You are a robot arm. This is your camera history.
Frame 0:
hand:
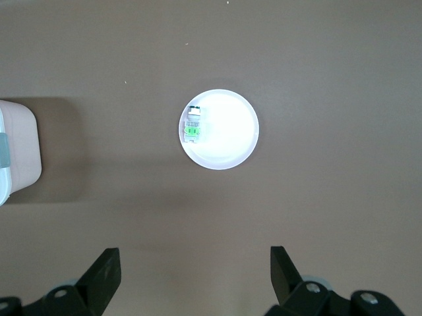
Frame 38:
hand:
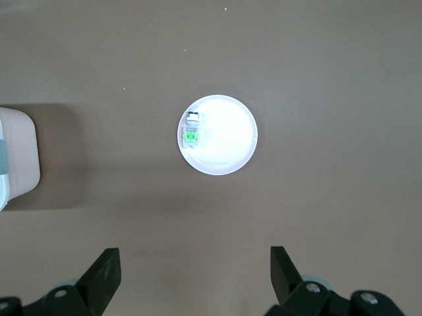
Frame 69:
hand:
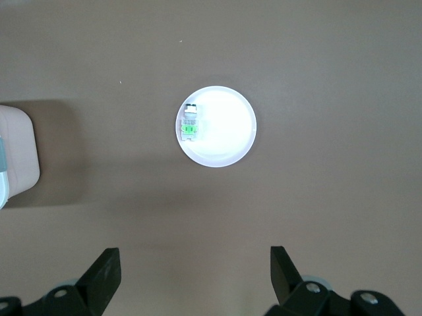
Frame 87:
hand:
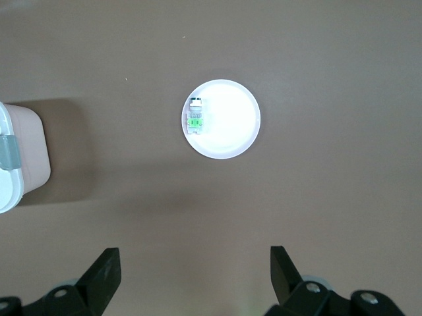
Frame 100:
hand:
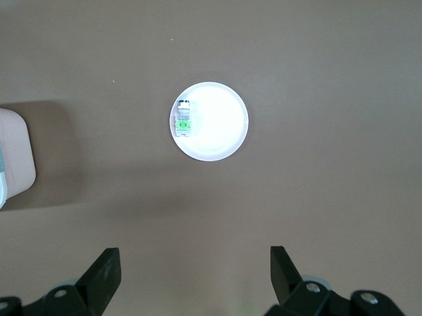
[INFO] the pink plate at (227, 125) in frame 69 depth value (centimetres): 59.1
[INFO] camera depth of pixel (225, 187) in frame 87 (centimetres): 63.5
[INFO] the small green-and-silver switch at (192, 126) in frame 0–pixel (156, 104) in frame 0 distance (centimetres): 10.5
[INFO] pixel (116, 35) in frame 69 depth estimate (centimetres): 57.3
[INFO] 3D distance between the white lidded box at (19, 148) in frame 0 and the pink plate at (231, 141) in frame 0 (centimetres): 44.9
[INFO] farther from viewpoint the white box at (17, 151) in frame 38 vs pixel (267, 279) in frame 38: pixel (267, 279) in frame 38
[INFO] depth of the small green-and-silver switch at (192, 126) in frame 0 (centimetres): 57.5
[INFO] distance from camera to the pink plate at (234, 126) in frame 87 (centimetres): 60.8
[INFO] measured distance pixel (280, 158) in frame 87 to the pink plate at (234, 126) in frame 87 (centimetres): 13.8
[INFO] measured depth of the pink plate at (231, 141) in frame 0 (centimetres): 60.1
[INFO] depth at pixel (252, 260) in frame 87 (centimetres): 66.1
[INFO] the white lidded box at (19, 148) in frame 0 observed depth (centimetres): 52.1
